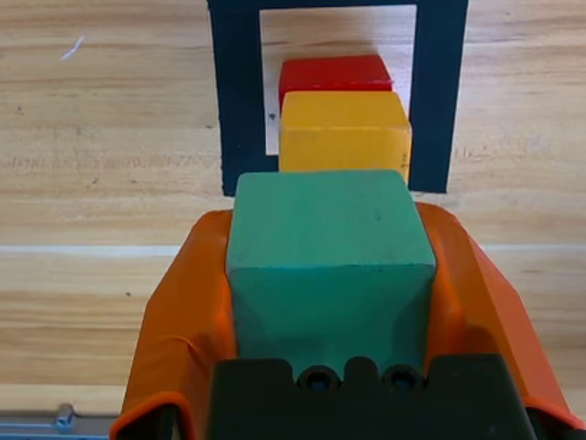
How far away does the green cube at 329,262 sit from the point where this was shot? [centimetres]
11.4 centimetres, roughly.
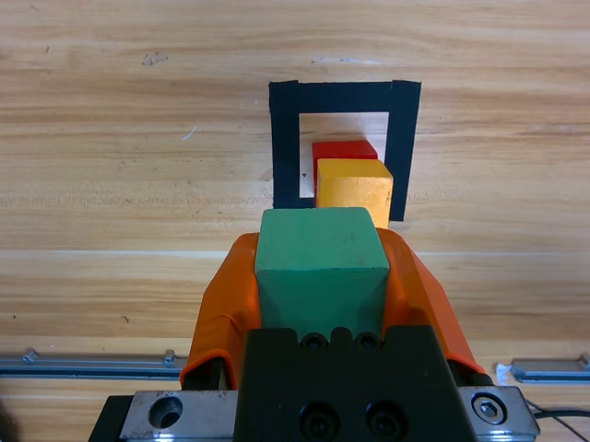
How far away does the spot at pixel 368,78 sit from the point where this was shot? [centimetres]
24.3 centimetres, roughly.
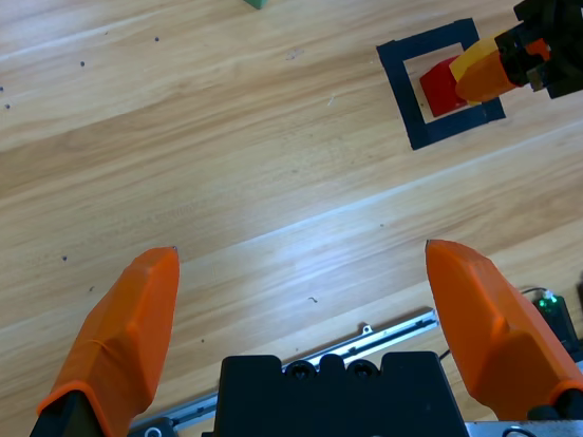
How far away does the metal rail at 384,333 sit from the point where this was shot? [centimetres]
37.0 centimetres, roughly.
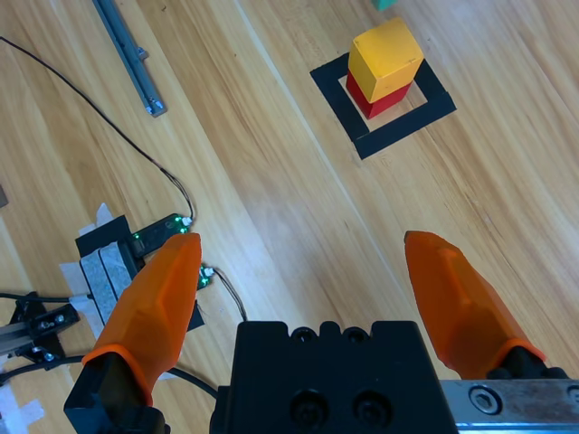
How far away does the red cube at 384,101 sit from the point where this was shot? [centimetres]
31.3 centimetres, roughly.
